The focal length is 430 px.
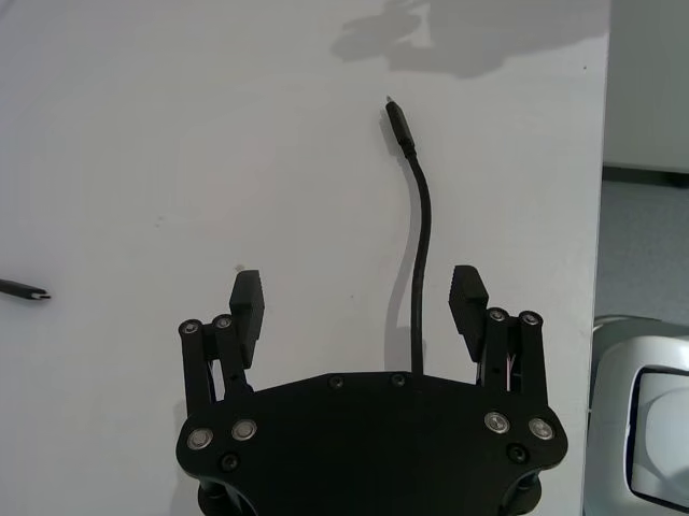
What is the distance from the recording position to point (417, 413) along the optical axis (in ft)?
0.338

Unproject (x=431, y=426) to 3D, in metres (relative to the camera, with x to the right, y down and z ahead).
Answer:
(0.021, 0.039, 0.100)

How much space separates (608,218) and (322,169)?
1264mm

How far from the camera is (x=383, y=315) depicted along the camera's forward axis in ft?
0.697

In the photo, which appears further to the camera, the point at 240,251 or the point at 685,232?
the point at 685,232

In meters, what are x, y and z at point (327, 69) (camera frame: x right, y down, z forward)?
(-0.010, -0.127, 0.280)

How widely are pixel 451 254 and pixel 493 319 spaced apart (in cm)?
8.0

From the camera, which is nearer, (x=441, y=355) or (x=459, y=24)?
(x=441, y=355)

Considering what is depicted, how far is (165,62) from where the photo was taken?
0.984 ft

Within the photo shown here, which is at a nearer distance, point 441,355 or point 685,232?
point 441,355

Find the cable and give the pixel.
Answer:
(424, 235)

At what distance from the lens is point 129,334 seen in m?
0.223

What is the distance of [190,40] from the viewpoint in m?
0.308

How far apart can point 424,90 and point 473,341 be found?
17.9 centimetres

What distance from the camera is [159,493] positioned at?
0.634 feet

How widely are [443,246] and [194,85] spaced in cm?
20.1

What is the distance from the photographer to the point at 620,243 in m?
1.199

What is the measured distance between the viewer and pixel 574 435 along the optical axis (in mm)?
182
